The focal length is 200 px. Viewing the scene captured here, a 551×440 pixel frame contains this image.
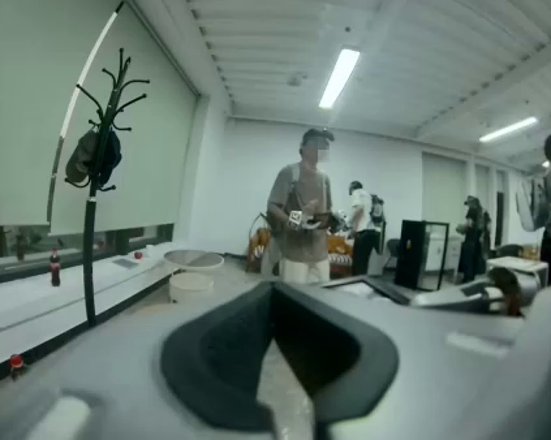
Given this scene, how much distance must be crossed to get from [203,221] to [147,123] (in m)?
1.779

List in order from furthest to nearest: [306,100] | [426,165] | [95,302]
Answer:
[426,165] → [306,100] → [95,302]

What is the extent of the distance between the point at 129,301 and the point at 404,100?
4344 millimetres

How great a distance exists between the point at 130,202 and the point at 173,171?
84.1 cm

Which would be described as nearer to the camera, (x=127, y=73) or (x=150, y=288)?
(x=127, y=73)

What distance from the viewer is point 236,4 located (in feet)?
3.879

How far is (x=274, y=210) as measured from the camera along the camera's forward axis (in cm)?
135.0

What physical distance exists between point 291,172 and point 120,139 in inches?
57.62

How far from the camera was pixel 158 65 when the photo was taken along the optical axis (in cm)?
145.9

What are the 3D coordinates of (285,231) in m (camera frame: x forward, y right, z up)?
(1.355, 0.072, -0.076)

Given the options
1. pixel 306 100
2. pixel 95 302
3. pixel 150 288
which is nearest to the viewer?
pixel 95 302

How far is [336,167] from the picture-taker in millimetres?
3508

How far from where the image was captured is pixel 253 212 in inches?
141.73

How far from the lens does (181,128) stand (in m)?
2.251

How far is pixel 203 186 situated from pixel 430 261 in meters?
3.714

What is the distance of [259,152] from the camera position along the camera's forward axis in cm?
353.6

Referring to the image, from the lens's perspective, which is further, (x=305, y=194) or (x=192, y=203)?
(x=192, y=203)

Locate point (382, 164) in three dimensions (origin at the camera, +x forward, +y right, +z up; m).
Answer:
(3.516, 2.105, 1.032)

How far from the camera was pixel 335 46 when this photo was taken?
1.641 m

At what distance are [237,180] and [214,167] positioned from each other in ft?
1.732

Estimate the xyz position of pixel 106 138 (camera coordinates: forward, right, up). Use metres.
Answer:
(0.724, -0.831, 0.370)

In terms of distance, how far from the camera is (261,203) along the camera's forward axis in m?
3.593

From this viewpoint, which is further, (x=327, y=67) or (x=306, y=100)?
(x=306, y=100)
